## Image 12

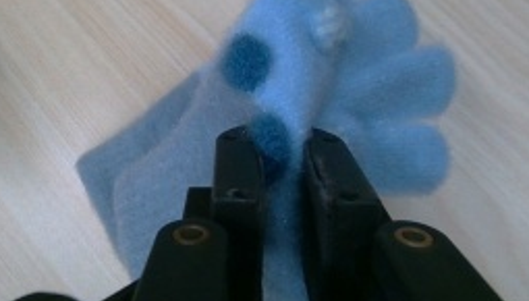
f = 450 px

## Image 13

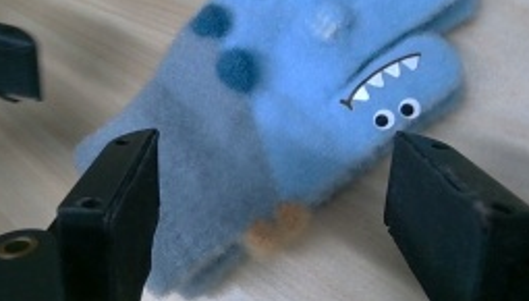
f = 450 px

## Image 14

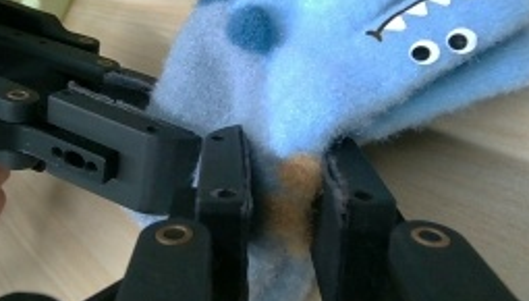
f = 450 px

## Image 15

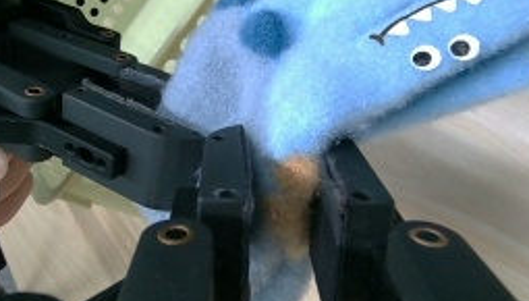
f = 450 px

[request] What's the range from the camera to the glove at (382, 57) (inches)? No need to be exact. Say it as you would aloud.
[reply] Three inches.
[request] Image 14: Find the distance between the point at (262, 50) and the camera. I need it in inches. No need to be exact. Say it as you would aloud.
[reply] Four inches.
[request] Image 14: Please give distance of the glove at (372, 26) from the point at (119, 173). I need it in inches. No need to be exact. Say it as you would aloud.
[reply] Three inches.
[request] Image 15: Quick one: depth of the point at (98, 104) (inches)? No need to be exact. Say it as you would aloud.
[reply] Four inches.
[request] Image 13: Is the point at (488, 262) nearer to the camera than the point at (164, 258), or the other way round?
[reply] The point at (488, 262).
